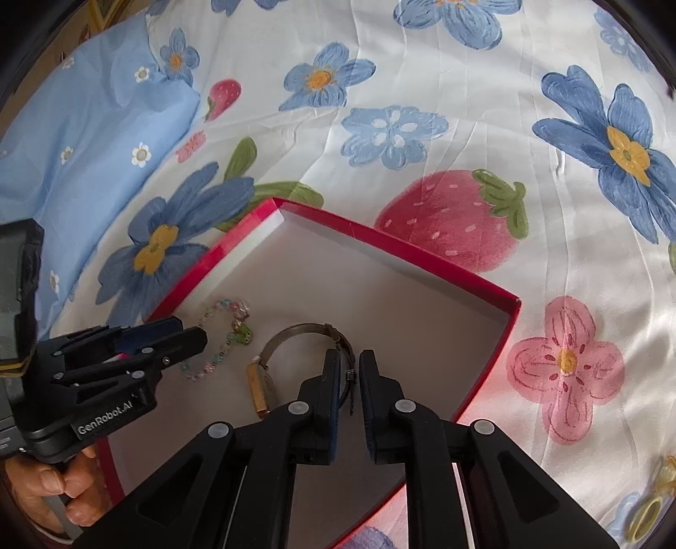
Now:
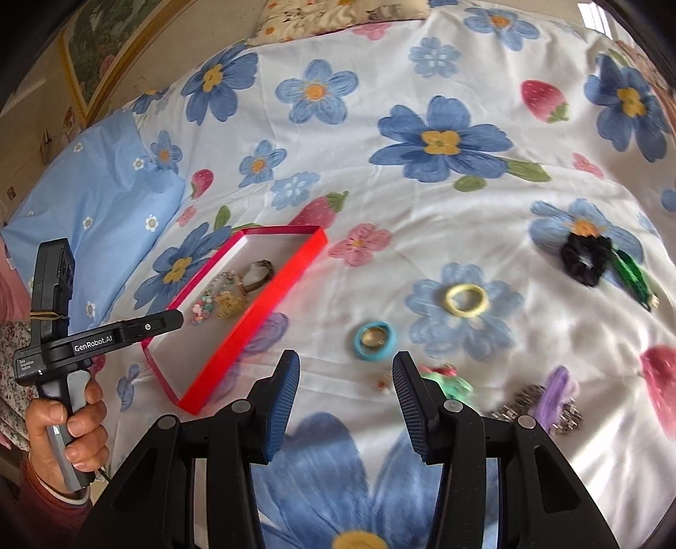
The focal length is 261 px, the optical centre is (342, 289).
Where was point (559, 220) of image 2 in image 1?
out of view
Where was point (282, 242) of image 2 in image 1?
[376, 273]
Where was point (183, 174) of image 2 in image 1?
[198, 85]
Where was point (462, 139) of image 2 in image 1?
[651, 166]
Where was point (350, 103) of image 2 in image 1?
[508, 27]
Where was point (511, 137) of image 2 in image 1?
out of view
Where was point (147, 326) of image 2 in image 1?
moved
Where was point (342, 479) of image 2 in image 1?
out of view
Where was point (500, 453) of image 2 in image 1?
on the gripper
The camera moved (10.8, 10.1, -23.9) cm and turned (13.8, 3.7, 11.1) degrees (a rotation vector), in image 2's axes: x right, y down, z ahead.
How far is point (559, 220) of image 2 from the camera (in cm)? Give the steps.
Same point in image 1: out of view, so can't triangulate
Estimated depth ≈ 23.2 cm
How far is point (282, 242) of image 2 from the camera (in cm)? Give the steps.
Same point in image 1: (376, 273)
Lens distortion: small
Corrected for the turn = (376, 273) rotated by (-13.8, -3.7, -11.1) degrees = (362, 331)
Shift in y = 331 - 242 = 89 px
Pixels from centre = 331 - 289 = 42 px
Depth = (focal length × move down - pixels from centre × move ahead) / shift = (261 × 10.1 - 42 × (-23.9)) / 89 = (2636.1 - (-1003.8)) / 89 = 3639.9 / 89 = 40.9 cm
